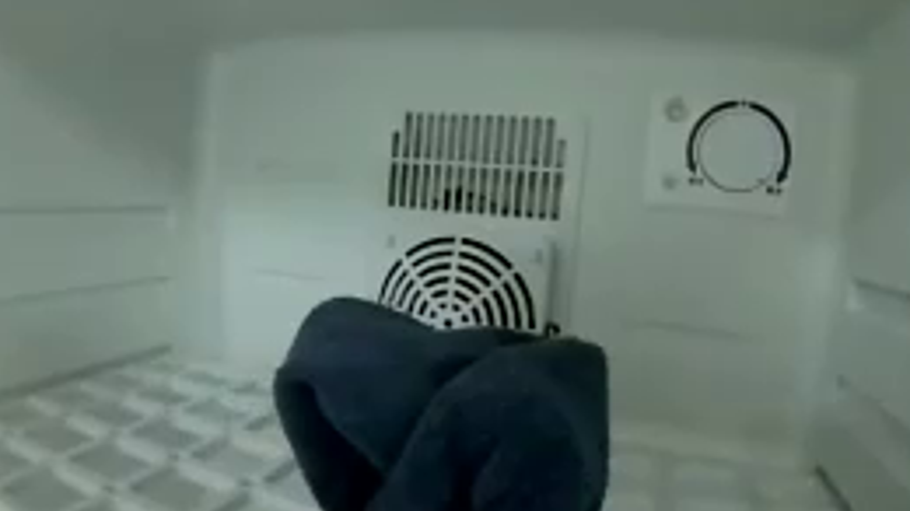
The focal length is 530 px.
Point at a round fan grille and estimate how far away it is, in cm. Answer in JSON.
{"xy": [470, 288], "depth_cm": 24.5}
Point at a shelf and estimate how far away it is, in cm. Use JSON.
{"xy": [113, 449], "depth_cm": 16.9}
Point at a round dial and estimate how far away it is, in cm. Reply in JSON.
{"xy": [736, 148], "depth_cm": 21.8}
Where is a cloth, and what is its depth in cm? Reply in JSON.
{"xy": [442, 411], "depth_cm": 10.7}
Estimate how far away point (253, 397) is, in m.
0.24
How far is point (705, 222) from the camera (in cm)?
22.5
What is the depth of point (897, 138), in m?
0.16
